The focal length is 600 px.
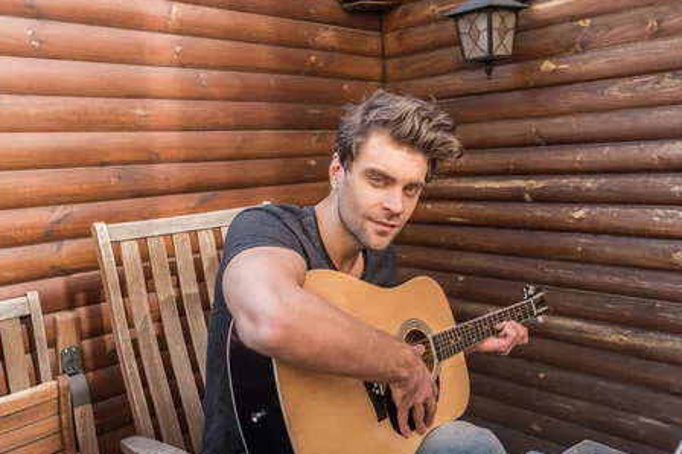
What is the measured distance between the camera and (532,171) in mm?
2693

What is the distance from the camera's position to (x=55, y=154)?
218 centimetres

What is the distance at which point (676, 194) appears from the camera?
2236mm

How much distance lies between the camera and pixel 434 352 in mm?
1796

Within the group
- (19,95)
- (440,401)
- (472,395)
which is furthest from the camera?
(472,395)

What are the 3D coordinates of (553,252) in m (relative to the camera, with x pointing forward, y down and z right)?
(2.63, 0.11, 0.94)

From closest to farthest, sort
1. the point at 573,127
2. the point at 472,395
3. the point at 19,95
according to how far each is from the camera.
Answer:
1. the point at 19,95
2. the point at 573,127
3. the point at 472,395

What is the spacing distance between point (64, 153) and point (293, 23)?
1.21 m

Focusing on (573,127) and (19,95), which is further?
(573,127)

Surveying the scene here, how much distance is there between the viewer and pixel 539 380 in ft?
8.98

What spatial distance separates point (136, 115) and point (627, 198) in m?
1.96

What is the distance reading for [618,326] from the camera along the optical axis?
8.06 feet

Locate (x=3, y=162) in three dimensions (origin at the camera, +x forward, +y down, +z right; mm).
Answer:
(2077, -214, -1120)

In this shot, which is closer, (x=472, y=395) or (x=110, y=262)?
(x=110, y=262)

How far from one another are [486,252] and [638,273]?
28.8 inches

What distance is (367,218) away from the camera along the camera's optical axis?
1.70 metres

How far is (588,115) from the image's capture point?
2.48m

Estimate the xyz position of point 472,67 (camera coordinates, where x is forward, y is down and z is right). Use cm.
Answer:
(288, -76, 63)

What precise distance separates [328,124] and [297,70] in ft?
0.98

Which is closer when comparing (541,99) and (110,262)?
(110,262)

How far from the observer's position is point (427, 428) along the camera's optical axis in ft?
5.41

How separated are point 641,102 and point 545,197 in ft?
1.81

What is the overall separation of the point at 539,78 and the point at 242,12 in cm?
132
